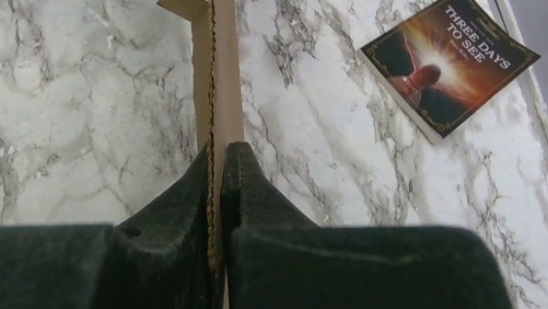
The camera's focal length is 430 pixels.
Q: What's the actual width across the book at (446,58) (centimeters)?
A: about 14.3 centimeters
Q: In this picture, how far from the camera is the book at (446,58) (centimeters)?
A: about 55.2 centimeters
